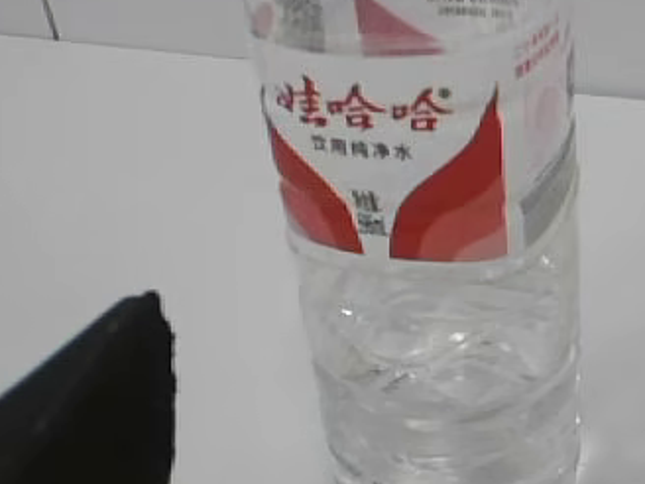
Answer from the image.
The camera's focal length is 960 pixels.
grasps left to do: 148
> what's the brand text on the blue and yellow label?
label is red and white, not blue and yellow
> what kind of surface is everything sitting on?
a plain white surface
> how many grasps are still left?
148 grasps
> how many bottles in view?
There is one bottle.
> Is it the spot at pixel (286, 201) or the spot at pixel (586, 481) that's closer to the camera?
spot at pixel (286, 201)
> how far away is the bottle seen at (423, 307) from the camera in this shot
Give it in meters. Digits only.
0.194
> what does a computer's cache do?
It keeps recently or often used data close by so it can be read faster.
